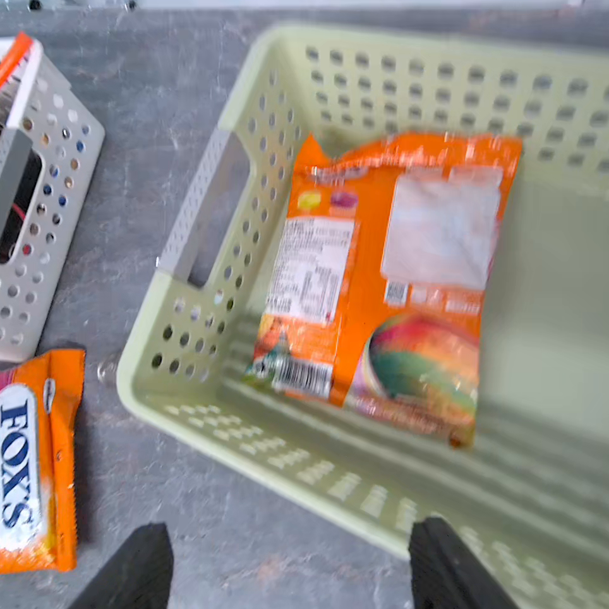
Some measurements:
Estimate how much forward motion is left before the fingertips come level with the orange candy bag seen at (389, 290). [centimeters]
Answer:
15.7 cm from the fingertips.
How far forward along the gripper's axis does the yellow-green basket seen at (547, 91) sit relative to the gripper's fingertips? [centimeters]
Answer:
Approx. 16.9 cm.
How far do I need to slide sideways to line up with the orange candy bag seen at (389, 290)? [centimeters]
Answer:
5.4 cm to the right, approximately.
left or right to line up w/ the yellow-green basket seen at (547, 91)?
Answer:
Looks like right.
